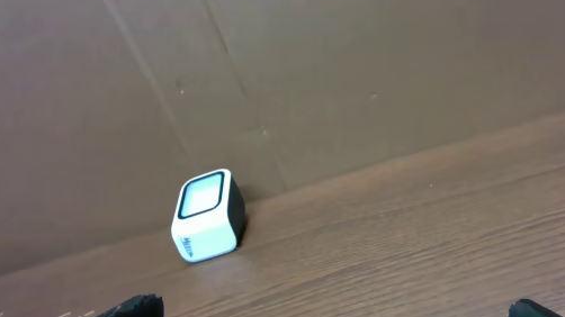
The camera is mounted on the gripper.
**Question:** Quick check: width of the scanner (centimeters)?
**Answer:** About 11.8 centimetres.

**Question:** what depth is the scanner at
Give it in centimeters.
**Answer:** 52.0 centimetres, roughly.

